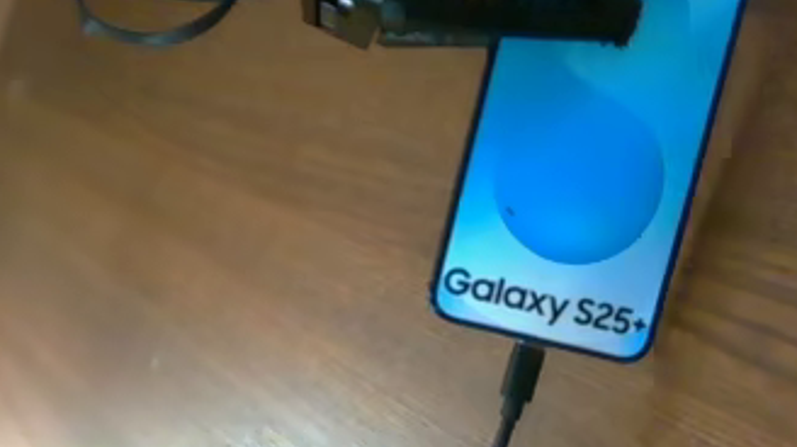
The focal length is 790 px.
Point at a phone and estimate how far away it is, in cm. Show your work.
Position in the image: (591, 125)
Endpoints: (487, 73), (707, 131)
Size in the image = √((707 - 487)² + (131 - 73)²) = 228 px
True size ≈ 7.3 cm
Depth = focal length · true size / size in the image = 790 · 7.3 / 228 = 25.3 cm
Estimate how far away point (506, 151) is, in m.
0.255
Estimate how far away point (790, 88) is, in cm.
25.1
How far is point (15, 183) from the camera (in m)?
0.716
